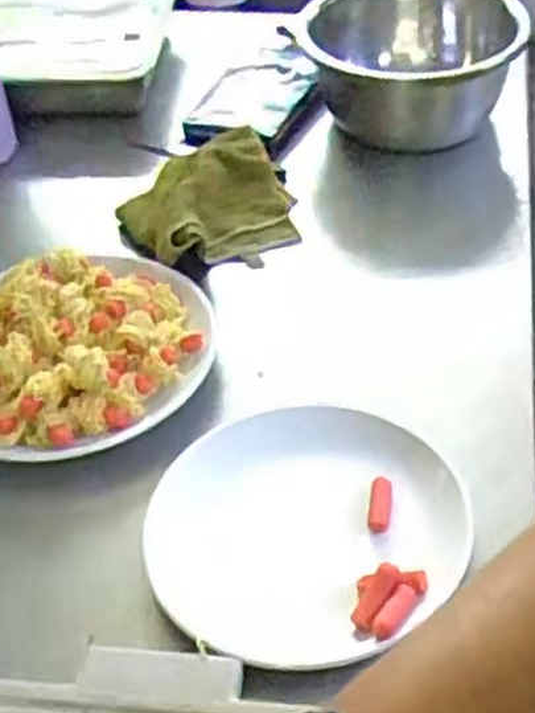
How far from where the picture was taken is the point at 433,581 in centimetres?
60.0

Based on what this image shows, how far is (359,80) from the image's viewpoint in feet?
3.236

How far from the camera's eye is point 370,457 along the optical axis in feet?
2.259

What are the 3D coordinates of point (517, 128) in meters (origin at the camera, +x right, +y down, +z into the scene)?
(0.285, -0.257, 1.053)

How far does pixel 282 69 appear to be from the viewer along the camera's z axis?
112.3 centimetres

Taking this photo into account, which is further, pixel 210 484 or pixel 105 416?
pixel 105 416

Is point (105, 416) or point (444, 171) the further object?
point (444, 171)

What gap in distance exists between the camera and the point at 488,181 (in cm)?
109.6

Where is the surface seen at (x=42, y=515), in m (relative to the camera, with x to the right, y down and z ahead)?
(-0.179, 0.127, 0.727)

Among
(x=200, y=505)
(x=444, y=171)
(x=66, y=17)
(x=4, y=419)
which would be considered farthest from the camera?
(x=66, y=17)

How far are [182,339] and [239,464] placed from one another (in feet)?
0.523

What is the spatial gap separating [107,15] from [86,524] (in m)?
0.807

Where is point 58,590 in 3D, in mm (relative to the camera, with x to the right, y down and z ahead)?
(-167, 188, 721)

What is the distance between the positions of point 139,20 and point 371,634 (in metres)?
0.962

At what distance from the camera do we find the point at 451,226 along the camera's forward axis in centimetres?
111.4

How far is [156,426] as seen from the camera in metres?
0.743

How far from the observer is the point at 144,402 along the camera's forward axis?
2.483 feet

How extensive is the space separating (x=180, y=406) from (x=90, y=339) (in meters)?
0.104

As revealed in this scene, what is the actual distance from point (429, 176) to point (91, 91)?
0.475 metres

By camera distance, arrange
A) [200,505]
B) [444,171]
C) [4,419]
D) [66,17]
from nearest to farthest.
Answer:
1. [200,505]
2. [4,419]
3. [444,171]
4. [66,17]

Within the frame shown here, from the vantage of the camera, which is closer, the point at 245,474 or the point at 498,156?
the point at 245,474

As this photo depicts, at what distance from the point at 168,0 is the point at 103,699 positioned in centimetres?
98.7

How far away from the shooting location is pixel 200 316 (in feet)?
2.754
